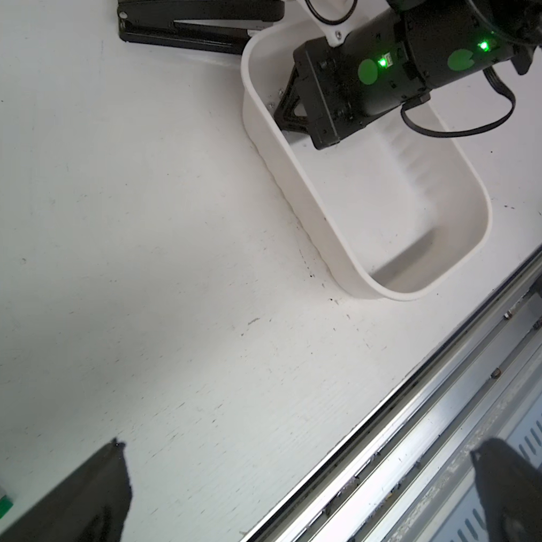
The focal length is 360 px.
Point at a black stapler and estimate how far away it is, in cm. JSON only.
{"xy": [157, 5], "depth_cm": 31.1}
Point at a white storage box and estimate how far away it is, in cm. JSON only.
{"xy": [389, 200], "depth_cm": 37.2}
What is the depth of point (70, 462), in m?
0.237
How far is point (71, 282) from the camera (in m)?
0.264
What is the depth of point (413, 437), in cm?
31.6
